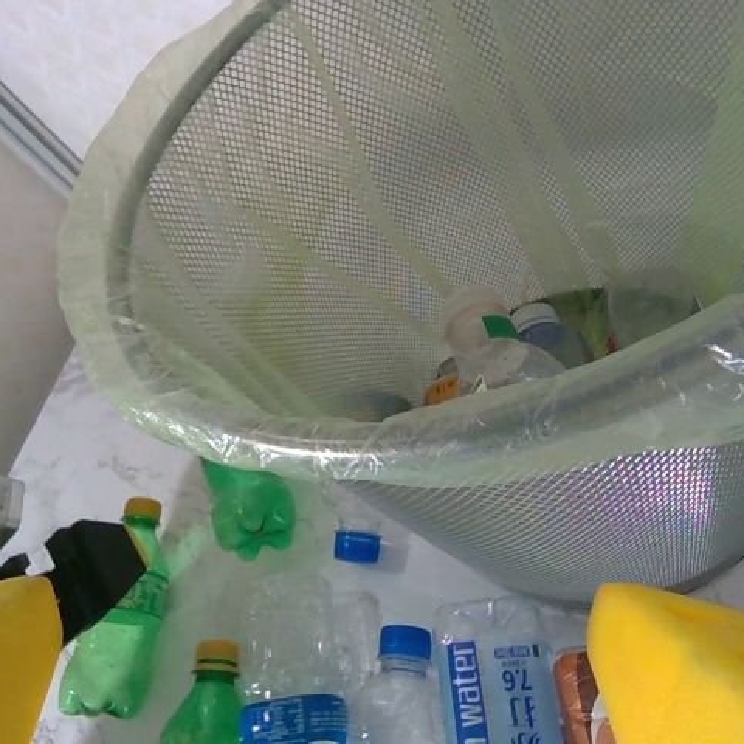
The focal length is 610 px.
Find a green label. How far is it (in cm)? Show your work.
Location: (146, 597)
Endpoints: (140, 611), (150, 572)
Size in the image = √((150 - 140)² + (611 - 572)²) = 40 px
Real size ≈ 3.0 cm
Distance from the camera = focal length × real size / size in the image = 610 × 3.0 / 40 = 45.8 cm
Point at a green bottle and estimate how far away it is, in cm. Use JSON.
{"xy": [109, 670], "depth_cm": 42.5}
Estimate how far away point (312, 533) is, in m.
0.46
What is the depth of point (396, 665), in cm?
34.6
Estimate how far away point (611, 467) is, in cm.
15.6
